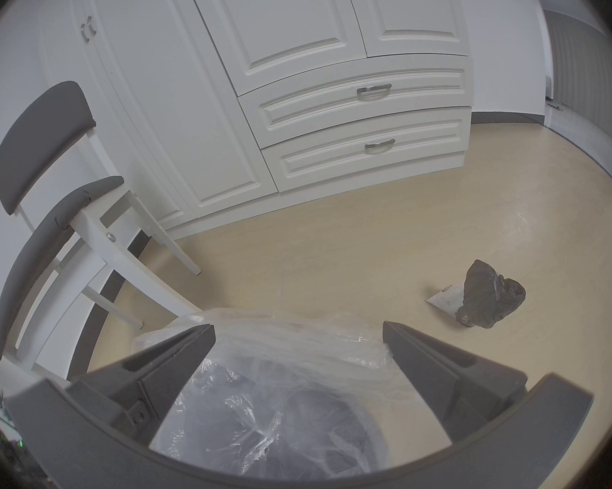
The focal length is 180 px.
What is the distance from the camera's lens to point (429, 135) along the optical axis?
1.717 ft

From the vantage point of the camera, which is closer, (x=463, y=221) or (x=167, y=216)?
(x=463, y=221)

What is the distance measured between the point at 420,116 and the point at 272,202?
637 millimetres

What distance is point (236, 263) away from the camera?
610mm

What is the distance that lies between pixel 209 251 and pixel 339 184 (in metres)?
0.592

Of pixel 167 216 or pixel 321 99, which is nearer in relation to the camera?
pixel 321 99

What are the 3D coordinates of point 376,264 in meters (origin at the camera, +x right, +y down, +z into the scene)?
(0.184, 0.052, 0.460)

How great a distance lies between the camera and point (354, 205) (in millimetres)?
645

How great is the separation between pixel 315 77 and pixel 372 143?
283 mm

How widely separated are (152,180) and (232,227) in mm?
409

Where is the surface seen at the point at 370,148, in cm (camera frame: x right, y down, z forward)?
(22.9, -33.0, 57.3)

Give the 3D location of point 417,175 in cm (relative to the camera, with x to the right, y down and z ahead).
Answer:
(45.9, -27.5, 65.5)

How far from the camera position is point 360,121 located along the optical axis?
1.640 ft

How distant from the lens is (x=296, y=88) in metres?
0.421

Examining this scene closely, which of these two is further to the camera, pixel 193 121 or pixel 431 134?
pixel 431 134

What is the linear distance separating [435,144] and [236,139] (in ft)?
2.350

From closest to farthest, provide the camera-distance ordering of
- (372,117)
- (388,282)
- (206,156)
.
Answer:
(388,282), (372,117), (206,156)

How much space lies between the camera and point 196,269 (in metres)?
0.613

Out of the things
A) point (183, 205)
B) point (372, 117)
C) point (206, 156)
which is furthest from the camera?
point (183, 205)

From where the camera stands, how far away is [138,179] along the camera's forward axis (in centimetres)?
56.9

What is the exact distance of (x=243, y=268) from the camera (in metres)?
0.584

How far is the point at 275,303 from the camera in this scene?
465 millimetres

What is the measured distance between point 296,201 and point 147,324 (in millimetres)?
770
